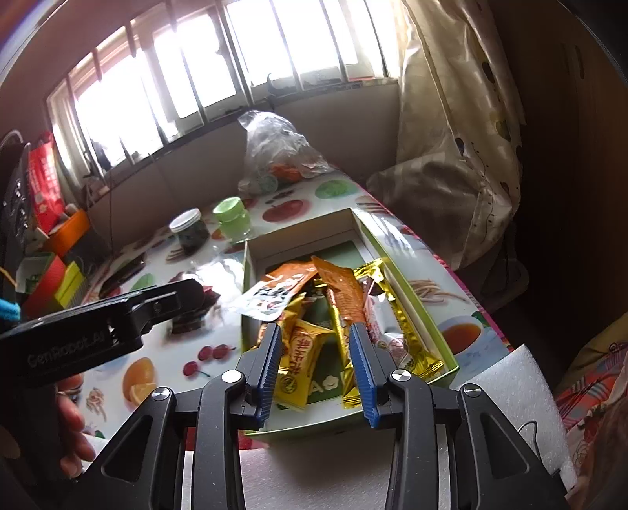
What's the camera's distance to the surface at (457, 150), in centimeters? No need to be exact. About 48 cm.
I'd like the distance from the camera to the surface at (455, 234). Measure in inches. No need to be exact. About 20 in.
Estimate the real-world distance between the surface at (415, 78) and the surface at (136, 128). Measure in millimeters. About 844 mm.
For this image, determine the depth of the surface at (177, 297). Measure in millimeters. About 116 mm.
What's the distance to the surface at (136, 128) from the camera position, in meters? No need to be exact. About 0.50 m.
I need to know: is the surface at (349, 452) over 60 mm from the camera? Yes.
